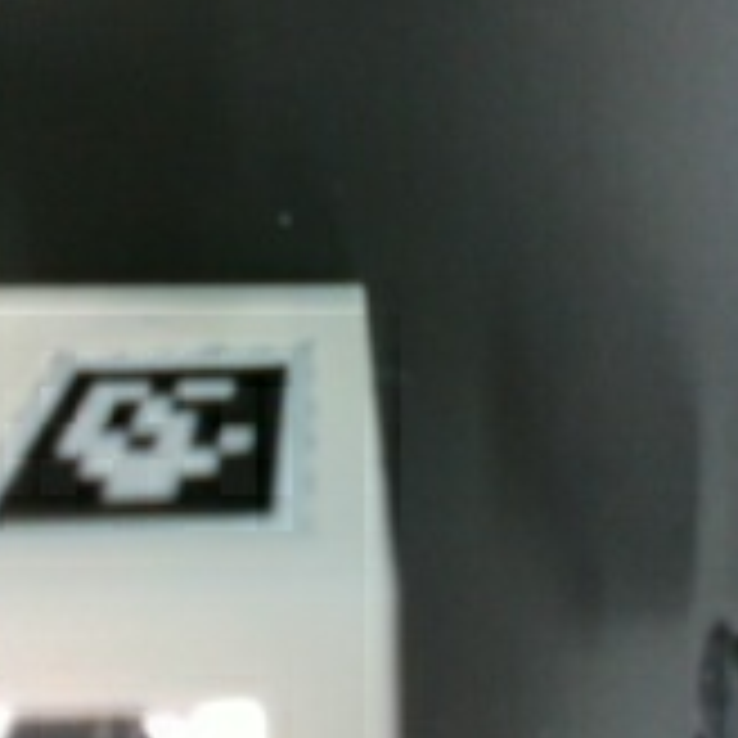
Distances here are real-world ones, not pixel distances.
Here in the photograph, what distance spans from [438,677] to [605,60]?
0.05 metres

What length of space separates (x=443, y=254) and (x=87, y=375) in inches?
1.61

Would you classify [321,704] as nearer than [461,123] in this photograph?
Yes

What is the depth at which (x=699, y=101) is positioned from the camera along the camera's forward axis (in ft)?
0.28

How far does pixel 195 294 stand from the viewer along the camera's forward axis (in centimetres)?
8.3

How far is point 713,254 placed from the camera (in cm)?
8.8

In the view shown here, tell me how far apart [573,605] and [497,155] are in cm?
3.6

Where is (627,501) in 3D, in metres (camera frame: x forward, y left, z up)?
(0.093, -0.034, -0.010)

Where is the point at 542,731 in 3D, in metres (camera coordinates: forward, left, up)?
(0.098, -0.024, -0.028)

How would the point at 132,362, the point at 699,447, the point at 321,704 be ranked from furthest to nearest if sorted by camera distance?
the point at 699,447 > the point at 132,362 > the point at 321,704

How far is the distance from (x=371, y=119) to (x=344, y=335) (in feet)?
0.05

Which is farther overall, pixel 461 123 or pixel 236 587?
pixel 461 123

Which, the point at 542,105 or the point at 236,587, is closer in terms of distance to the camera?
the point at 236,587

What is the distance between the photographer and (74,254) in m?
0.08

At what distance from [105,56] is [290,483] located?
0.04 m

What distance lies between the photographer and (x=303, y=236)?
84 millimetres

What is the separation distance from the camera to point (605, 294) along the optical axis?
8.8 cm

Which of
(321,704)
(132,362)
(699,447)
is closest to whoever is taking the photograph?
(321,704)

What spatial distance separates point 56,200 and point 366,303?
0.04 metres

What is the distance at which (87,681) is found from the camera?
0.04 meters

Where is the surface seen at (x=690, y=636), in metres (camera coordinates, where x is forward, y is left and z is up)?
(0.097, -0.043, -0.020)

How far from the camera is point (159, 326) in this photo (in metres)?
0.08

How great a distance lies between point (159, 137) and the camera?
0.08 meters
